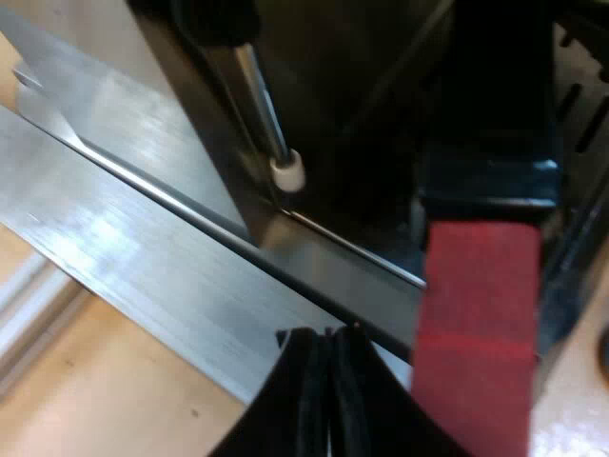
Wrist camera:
Estimate how far the surface at <135, 243> lies from the surface at <28, 167> in the physical scene. Use millimeters. 82
How far away from the viewer does the surface at <203, 380> sit, in millimeters? 291
What is the depth value of the surface at <28, 167>, in millimeters? 304
How much distance separates the camera from the surface at <88, 263>, in millimeters? 272
Say how far the surface at <88, 263> is from the surface at <203, 380>. Use millimeters. 80
How distant is the surface at <176, 163> from the surface at <121, 343>, in millimeters? 117
Which is the far one, the surface at <121, 343> or the surface at <188, 126>? surface at <121, 343>
In this picture, how far from the camera is the surface at <176, 163>, in millimeters? 239
